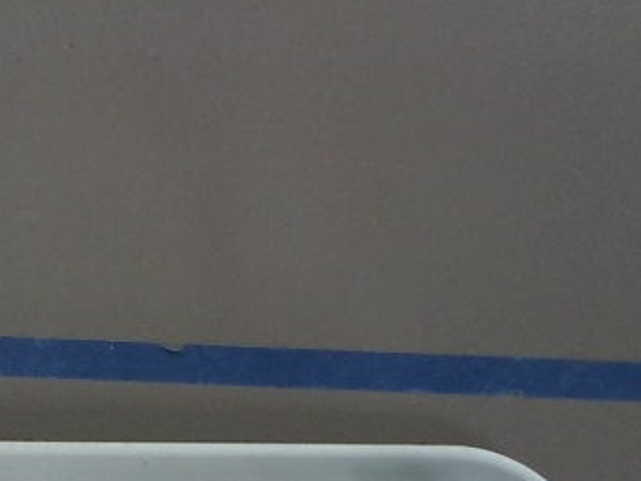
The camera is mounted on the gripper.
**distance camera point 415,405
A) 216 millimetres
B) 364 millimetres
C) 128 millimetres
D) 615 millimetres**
A

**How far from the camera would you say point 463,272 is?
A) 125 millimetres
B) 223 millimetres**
B

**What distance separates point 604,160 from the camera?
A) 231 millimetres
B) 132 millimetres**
A

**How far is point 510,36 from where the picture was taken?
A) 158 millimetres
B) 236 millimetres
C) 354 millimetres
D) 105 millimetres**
B

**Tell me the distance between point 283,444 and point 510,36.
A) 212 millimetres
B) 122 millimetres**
B

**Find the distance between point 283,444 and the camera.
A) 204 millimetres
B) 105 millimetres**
A

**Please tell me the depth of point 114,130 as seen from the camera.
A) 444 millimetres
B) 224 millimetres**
B

